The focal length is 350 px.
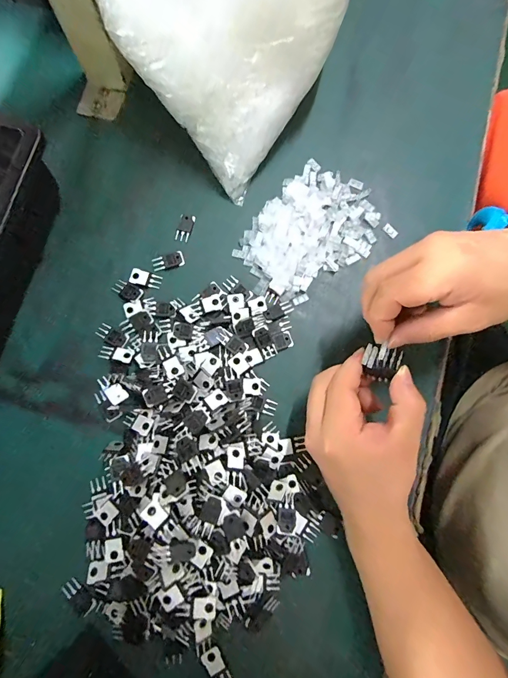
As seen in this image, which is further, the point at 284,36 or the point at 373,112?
the point at 373,112

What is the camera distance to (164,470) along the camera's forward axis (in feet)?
0.932

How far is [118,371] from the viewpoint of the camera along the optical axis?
12.80 inches

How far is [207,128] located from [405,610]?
438mm

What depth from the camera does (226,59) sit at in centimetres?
30.1

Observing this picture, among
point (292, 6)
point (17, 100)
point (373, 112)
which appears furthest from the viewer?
point (373, 112)

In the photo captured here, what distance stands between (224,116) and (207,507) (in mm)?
348

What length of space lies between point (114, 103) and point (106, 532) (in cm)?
44.4

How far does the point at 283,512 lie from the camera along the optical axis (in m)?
0.292

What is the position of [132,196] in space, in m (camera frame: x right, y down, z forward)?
(-0.128, -0.150, 0.366)

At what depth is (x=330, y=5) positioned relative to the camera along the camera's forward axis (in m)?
0.294

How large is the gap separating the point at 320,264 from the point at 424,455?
209 millimetres

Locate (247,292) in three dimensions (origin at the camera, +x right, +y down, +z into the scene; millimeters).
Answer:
(-7, -47, 347)

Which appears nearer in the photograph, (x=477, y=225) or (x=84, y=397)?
(x=477, y=225)

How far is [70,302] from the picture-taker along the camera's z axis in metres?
0.350

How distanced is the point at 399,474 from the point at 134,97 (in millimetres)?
456

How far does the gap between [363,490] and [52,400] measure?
0.283m

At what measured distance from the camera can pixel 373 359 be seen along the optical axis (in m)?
0.271

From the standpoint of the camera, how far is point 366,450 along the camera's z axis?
0.245 metres

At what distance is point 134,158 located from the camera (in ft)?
1.208

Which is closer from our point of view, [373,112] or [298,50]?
[298,50]

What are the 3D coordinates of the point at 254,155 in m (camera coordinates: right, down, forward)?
(0.000, -0.187, 0.354)

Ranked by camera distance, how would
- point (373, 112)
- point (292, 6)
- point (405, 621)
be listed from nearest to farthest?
point (405, 621)
point (292, 6)
point (373, 112)
